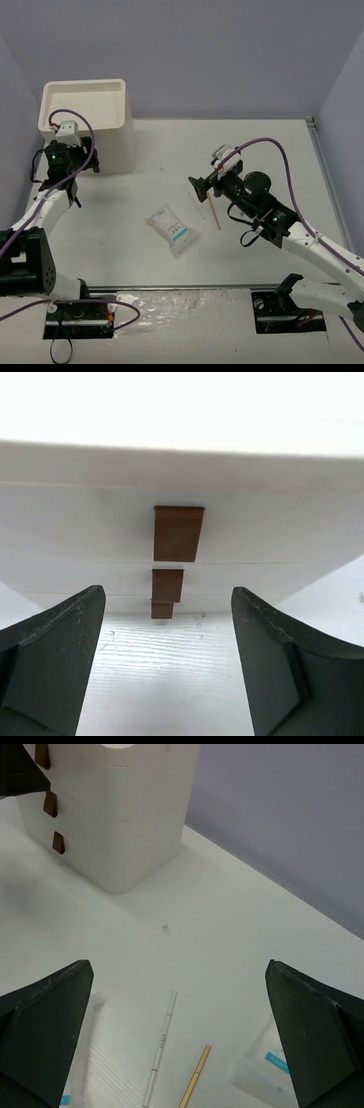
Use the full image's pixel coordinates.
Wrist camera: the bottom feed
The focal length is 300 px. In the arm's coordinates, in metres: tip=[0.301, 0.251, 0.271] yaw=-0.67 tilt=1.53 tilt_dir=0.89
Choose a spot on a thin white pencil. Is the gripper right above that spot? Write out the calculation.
Thin white pencil: at (161, 1047)
Spot straight below the gripper: (142, 1080)
Offset right in the image ~ 0.022 m
Offset up in the image ~ 0.039 m
Image right, in the arm's axes = (cos(yaw), sin(yaw)) = (cos(-0.67), sin(-0.67)) = (0.784, -0.621)
Image up, in the arm's axes = (-sin(yaw), cos(yaw)) = (0.621, 0.784)
Move = offset right * image right + offset up * image up = 0.022 * (0.784, -0.621) + 0.039 * (0.621, 0.784) = (0.041, 0.017) m
New position = tip + move = (0.301, 0.251) + (0.041, 0.017) = (0.342, 0.268) m
Length of the move = sqrt(0.041**2 + 0.017**2) = 0.044 m
Lined up (within 0.02 m)? 0.044 >= 0.02, so no
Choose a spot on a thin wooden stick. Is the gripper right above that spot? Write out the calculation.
Thin wooden stick: at (195, 1078)
Spot straight below the gripper: (142, 1080)
Offset right in the image ~ 0.065 m
Offset up in the image ~ 0.004 m
Image right, in the arm's axes = (cos(yaw), sin(yaw)) = (cos(-0.67), sin(-0.67)) = (0.784, -0.621)
Image up, in the arm's axes = (-sin(yaw), cos(yaw)) = (0.621, 0.784)
Move = offset right * image right + offset up * image up = 0.065 * (0.784, -0.621) + 0.004 * (0.621, 0.784) = (0.053, -0.037) m
New position = tip + move = (0.301, 0.251) + (0.053, -0.037) = (0.354, 0.214) m
Length of the move = sqrt(0.053**2 + (-0.037)**2) = 0.065 m
Lined up (within 0.02 m)? 0.065 >= 0.02, so no
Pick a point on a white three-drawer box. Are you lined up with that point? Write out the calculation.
White three-drawer box: at (119, 812)
Spot straight below the gripper: (142, 1080)
Offset right in the image ~ -0.063 m
Offset up in the image ~ 0.289 m
Image right, in the arm's axes = (cos(yaw), sin(yaw)) = (cos(-0.67), sin(-0.67)) = (0.784, -0.621)
Image up, in the arm's axes = (-sin(yaw), cos(yaw)) = (0.621, 0.784)
Move = offset right * image right + offset up * image up = -0.063 * (0.784, -0.621) + 0.289 * (0.621, 0.784) = (0.130, 0.266) m
New position = tip + move = (0.301, 0.251) + (0.130, 0.266) = (0.431, 0.517) m
Length of the move = sqrt(0.130**2 + 0.266**2) = 0.296 m
Lined up (within 0.02 m)? 0.296 >= 0.02, so no
